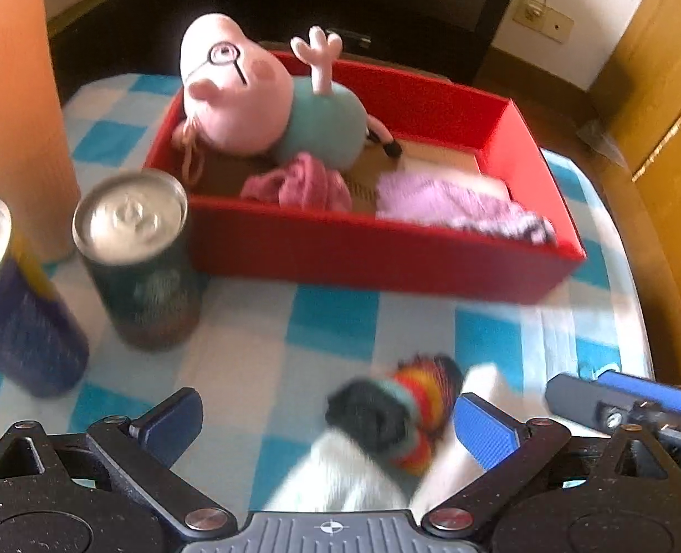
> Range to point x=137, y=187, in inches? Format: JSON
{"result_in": 6.8}
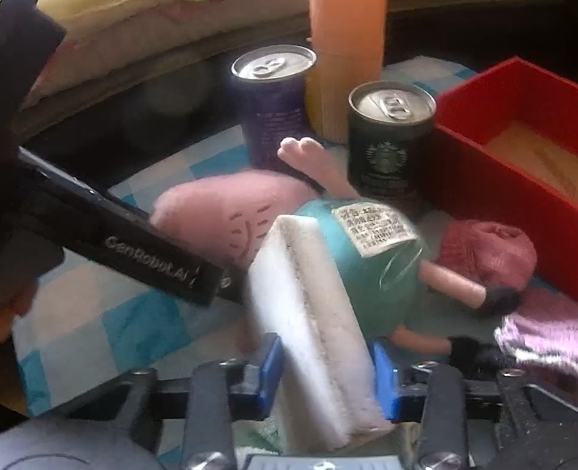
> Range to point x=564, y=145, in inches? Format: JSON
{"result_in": 12.5}
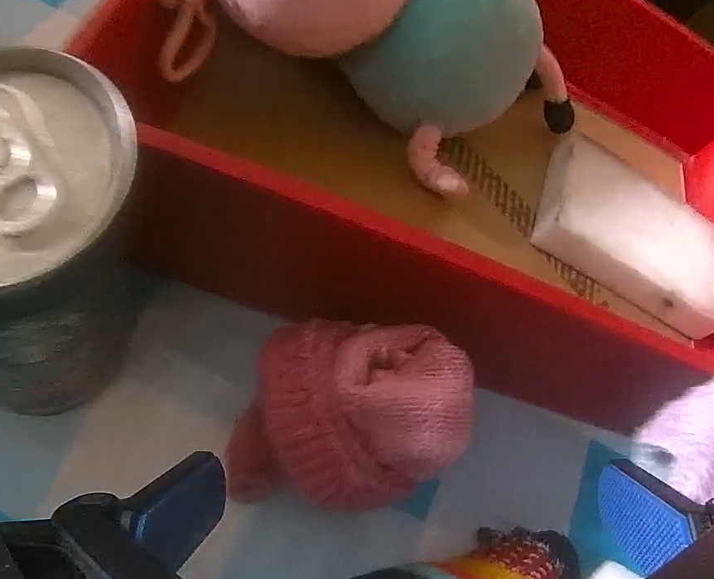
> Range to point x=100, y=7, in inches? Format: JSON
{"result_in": 5.7}
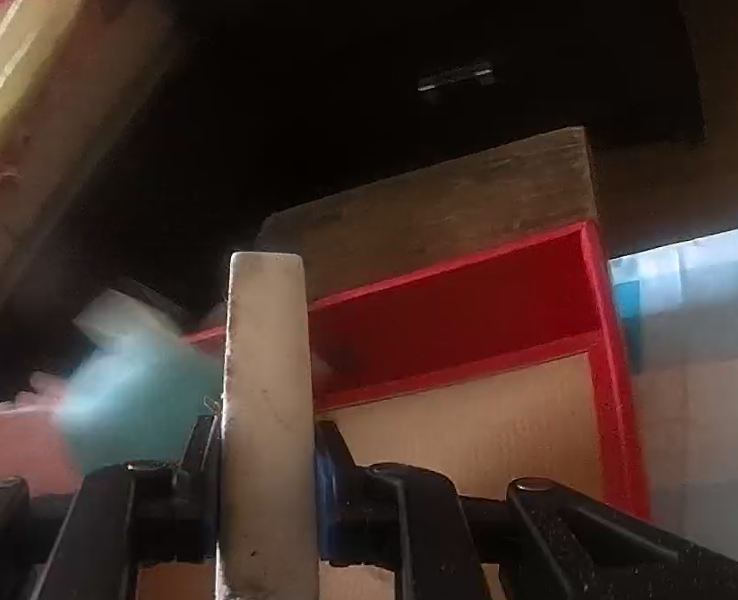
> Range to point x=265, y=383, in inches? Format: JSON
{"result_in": 4.8}
